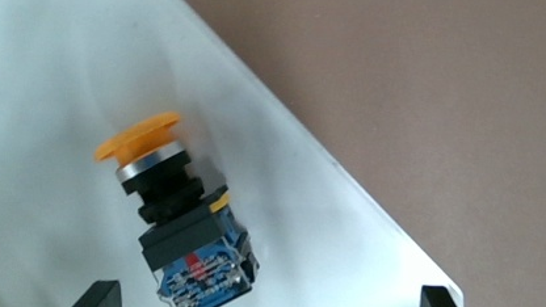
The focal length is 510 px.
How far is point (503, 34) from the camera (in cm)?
43.0
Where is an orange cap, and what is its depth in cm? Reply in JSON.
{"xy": [150, 135], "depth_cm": 21.6}
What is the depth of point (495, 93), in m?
0.430
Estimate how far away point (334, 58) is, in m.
0.439
